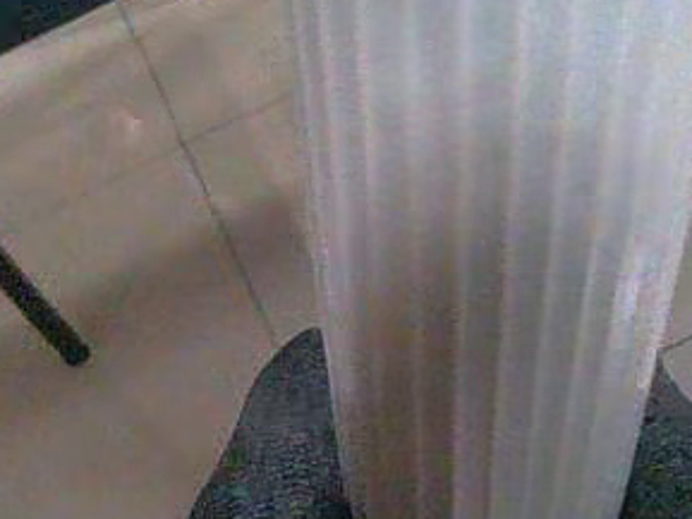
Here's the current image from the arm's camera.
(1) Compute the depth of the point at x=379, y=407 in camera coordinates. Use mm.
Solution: 60 millimeters
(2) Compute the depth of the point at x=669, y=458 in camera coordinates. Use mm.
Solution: 70 millimeters
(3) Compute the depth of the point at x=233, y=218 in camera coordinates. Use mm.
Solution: 1049 millimeters
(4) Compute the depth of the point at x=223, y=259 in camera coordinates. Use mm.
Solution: 1018 millimeters
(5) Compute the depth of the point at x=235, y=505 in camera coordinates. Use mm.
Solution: 68 millimeters
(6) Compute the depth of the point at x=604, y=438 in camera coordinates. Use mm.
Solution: 60 millimeters
